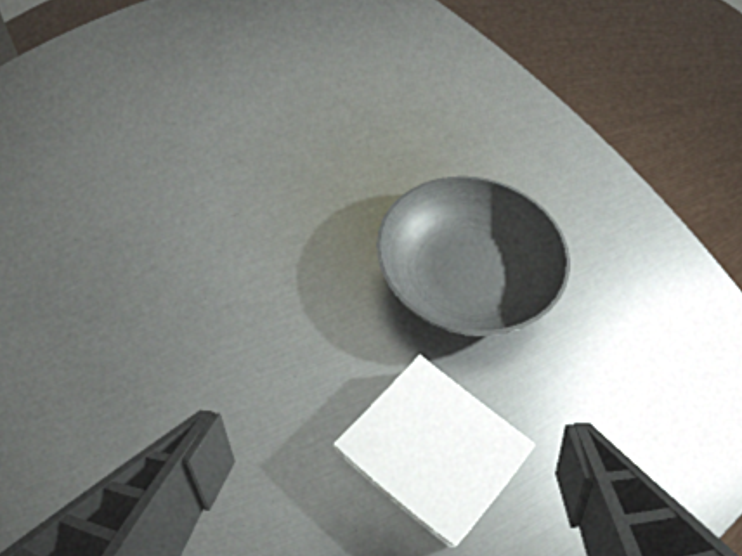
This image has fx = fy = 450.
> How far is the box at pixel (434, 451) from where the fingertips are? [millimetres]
approx 188 millimetres
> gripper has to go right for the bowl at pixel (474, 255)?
Yes
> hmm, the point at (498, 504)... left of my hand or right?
Right, that's it.
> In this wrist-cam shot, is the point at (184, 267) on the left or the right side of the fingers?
For the point at (184, 267), it's left.
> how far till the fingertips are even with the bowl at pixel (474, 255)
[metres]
0.291 metres more.
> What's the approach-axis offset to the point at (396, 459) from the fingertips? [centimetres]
About 13.4 centimetres.
